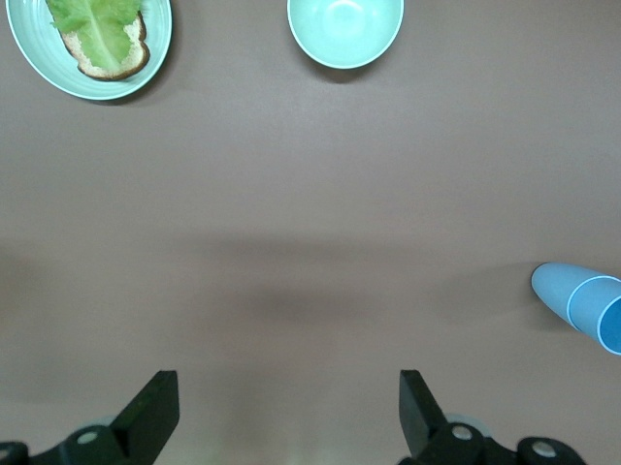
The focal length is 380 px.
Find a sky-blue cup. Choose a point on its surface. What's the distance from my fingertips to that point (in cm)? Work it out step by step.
Where the fingertips would meet: at (289, 378), depth ≈ 16.4 cm
Sky-blue cup: at (580, 294), depth ≈ 45.0 cm
Ahead = object depth − fingertip depth = 45.0 − 16.4 = 28.6 cm
Right of the fingertips ≈ 33.3 cm
Down from the fingertips ≈ 0.8 cm
Total distance = √(ahead² + right² + down²) = √(28.6² + 33.3² + 0.8²) = 43.9 cm
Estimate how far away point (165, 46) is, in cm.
47.5
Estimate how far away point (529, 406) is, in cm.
60.7
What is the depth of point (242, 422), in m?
0.613
